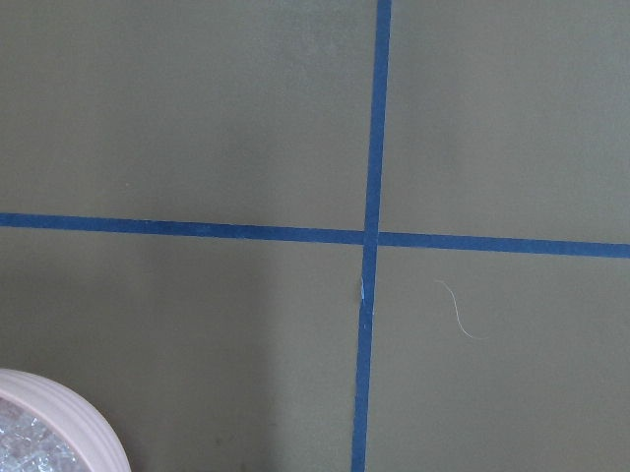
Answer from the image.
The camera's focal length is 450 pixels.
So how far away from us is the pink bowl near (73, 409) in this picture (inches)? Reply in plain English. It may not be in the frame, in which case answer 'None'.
10.3 inches or so.
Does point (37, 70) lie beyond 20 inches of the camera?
no
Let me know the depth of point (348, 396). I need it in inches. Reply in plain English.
Its depth is about 13.0 inches.
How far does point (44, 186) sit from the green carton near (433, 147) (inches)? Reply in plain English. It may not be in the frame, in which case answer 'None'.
None
